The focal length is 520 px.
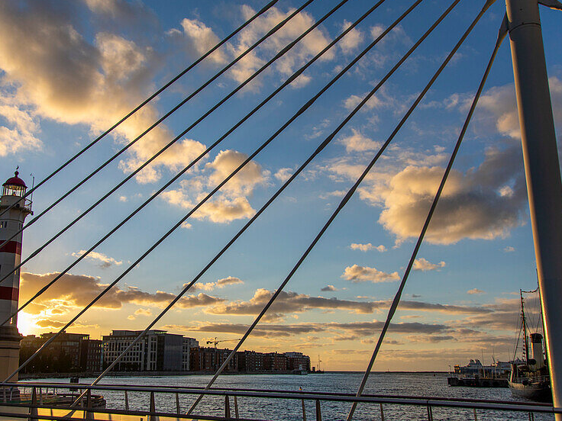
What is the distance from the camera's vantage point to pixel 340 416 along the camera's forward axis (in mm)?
33548

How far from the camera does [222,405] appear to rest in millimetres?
37650

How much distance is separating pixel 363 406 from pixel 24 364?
24.7 ft

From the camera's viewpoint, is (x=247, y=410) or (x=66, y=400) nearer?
(x=66, y=400)

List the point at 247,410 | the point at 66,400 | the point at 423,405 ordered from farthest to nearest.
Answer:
the point at 247,410
the point at 66,400
the point at 423,405

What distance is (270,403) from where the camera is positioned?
53.9 meters

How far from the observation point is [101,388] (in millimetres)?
9844

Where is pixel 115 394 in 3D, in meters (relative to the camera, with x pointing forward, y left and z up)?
(77.73, 25.68, -28.60)

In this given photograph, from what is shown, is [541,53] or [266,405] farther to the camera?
[266,405]

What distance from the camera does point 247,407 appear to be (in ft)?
159

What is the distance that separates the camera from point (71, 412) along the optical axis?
1033 cm

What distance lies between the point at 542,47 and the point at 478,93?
129cm

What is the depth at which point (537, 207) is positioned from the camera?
7.96m

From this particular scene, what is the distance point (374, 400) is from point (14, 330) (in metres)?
30.1

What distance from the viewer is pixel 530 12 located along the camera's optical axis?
875cm

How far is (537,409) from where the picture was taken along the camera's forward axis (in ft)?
23.2

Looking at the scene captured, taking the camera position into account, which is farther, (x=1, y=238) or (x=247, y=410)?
(x=247, y=410)

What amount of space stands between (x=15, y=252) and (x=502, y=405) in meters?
32.9

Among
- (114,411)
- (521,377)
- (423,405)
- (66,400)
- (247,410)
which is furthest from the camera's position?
(521,377)

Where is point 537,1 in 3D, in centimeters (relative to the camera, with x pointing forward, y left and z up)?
(888, -416, 342)

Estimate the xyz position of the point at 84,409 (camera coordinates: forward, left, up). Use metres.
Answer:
(10.52, 4.15, -4.22)

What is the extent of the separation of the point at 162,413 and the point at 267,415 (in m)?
24.2

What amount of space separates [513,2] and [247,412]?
121 feet
